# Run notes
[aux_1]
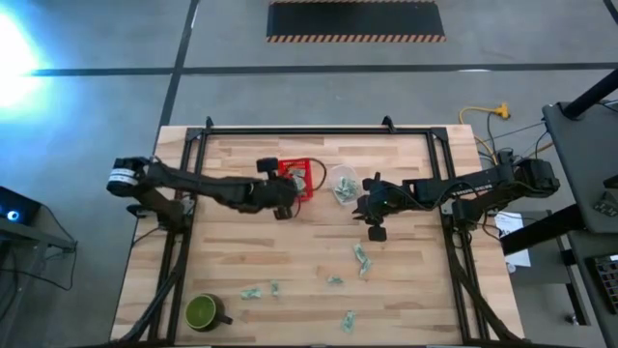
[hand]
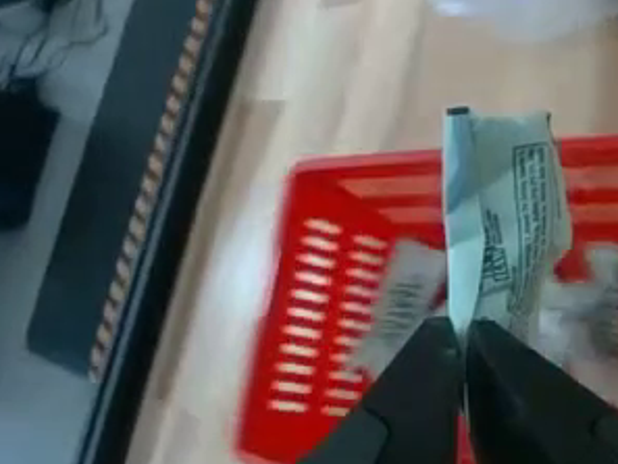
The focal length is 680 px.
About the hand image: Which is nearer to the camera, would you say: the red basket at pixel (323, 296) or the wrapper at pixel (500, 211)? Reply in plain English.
The wrapper is the nearer one.
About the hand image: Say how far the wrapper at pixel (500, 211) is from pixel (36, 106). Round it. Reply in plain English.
About 248 centimeters apart.
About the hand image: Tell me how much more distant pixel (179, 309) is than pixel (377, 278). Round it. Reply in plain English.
Roughly 10 centimeters farther from the camera.
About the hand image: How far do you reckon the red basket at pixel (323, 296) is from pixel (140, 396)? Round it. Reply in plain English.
Somewhere around 16 centimeters.
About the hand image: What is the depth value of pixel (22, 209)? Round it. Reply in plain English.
I'd estimate 234 centimeters.
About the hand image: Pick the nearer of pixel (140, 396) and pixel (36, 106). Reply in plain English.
The nearer one is pixel (140, 396).
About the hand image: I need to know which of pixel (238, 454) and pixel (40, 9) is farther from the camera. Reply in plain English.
Pixel (40, 9).
